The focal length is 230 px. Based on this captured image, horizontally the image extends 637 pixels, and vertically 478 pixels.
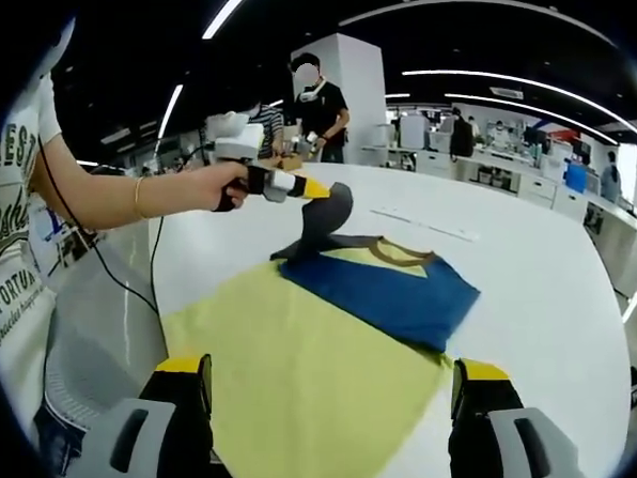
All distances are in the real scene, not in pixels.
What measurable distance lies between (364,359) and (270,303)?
0.532 feet

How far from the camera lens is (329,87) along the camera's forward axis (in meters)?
1.402

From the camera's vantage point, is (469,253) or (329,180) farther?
(329,180)

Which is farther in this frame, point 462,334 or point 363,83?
point 363,83

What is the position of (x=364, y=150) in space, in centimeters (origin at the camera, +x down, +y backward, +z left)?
(-116.6, -275.5, -59.4)

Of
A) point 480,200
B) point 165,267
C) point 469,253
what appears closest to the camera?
point 469,253

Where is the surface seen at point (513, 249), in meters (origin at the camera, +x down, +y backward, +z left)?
(0.016, -0.364, -0.431)

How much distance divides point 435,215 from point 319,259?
361mm

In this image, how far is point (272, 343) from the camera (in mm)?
253

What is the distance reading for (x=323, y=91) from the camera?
1.405 m

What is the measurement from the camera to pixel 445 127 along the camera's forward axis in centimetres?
191.3

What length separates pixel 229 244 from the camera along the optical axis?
526mm

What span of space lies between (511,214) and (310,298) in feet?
2.260

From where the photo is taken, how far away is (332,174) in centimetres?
111.6

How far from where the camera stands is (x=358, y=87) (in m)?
2.575

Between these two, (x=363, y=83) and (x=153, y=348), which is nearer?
(x=153, y=348)

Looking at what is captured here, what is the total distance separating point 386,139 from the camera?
2476 millimetres

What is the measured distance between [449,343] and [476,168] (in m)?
4.755

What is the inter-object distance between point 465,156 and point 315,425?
96.70 inches

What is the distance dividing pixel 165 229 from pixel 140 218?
604 mm

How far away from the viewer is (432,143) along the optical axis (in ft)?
6.674

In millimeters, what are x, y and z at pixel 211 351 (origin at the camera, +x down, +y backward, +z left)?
(145, -247, 144)

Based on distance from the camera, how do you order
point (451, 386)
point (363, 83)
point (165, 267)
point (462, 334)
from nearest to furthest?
point (451, 386) → point (462, 334) → point (165, 267) → point (363, 83)
